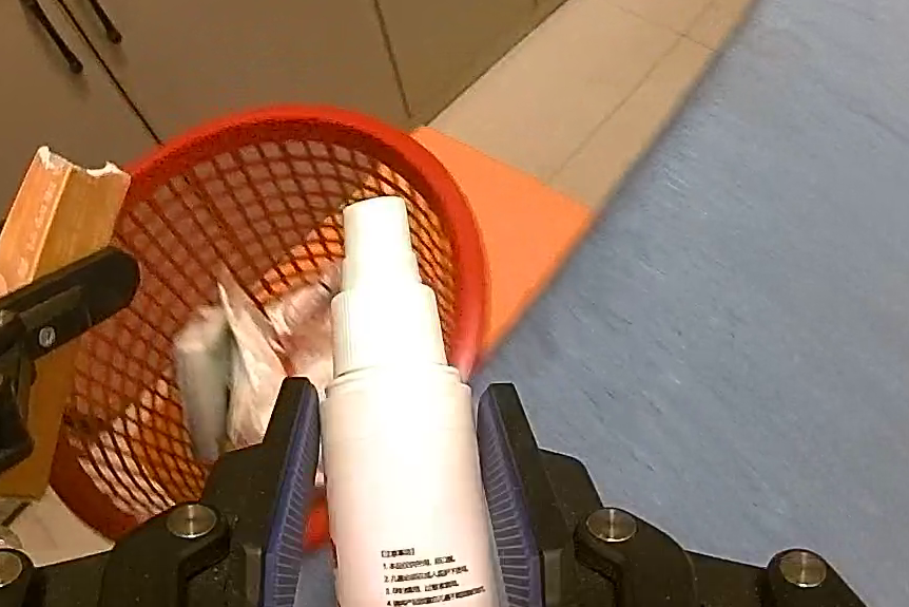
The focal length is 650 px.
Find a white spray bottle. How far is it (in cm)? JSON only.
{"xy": [405, 453], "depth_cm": 10.5}
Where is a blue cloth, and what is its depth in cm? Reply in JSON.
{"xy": [880, 295], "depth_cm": 19.5}
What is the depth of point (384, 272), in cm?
12.7
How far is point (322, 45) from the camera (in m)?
0.94
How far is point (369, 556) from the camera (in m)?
0.10
